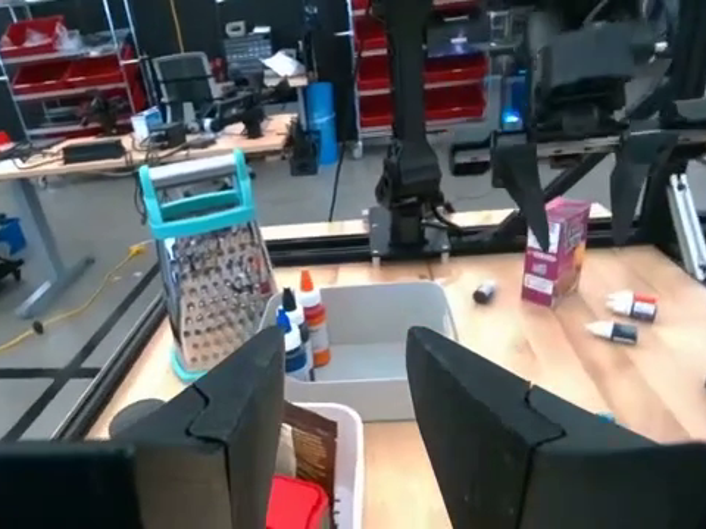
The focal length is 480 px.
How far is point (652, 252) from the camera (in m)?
0.70
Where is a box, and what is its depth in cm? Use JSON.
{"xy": [552, 266], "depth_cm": 57.9}
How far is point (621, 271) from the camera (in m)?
0.66
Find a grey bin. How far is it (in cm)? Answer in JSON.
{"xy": [375, 310], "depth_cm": 55.8}
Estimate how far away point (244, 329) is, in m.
0.55
